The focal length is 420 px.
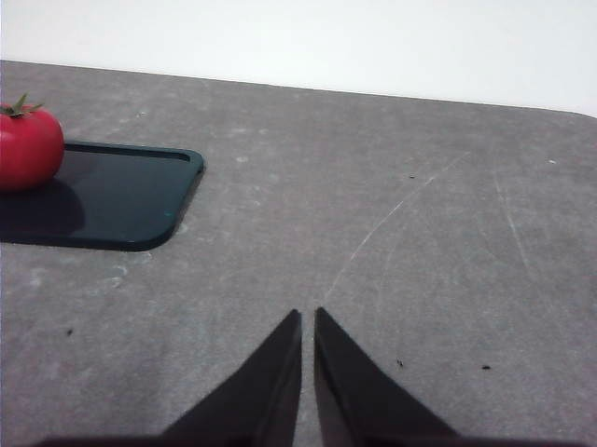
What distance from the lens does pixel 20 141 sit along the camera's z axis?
1.060 ft

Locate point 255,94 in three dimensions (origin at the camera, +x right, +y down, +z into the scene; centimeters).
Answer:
(-7.7, -19.5, 64.1)

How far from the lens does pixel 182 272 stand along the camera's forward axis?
0.302 m

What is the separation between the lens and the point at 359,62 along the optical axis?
662 mm

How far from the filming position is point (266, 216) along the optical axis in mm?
372

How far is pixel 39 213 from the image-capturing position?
335mm

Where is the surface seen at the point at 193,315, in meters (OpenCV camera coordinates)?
(-0.072, 0.060, 0.270)

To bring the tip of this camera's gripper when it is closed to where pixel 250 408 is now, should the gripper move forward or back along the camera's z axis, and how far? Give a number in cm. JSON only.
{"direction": "back", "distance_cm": 5.0}

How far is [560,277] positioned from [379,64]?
446 mm

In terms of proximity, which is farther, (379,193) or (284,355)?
(379,193)

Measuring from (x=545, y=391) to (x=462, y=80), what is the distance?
0.548 meters

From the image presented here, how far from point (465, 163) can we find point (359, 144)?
0.129 metres

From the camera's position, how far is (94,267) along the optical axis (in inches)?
11.73

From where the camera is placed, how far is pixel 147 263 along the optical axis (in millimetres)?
307

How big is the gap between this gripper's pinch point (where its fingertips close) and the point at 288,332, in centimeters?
2.0

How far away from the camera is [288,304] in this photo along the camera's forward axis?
0.285 m

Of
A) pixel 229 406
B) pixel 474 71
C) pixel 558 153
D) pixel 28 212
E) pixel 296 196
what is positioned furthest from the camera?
pixel 474 71

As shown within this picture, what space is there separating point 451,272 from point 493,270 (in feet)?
0.122

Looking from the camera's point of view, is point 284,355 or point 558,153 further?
point 558,153

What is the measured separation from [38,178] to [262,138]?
9.56 inches

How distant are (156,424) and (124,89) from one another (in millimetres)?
524

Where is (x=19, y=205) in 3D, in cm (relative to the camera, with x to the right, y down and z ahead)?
(-23.3, -1.4, 34.3)

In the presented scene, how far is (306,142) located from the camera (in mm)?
512

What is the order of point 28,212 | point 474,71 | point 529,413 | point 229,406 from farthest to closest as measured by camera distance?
point 474,71 > point 28,212 > point 529,413 > point 229,406

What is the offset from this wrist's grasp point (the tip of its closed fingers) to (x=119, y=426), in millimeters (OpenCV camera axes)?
(-92, 71, 83)

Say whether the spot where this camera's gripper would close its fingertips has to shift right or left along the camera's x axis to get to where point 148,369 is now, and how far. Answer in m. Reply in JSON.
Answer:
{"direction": "left", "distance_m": 0.088}
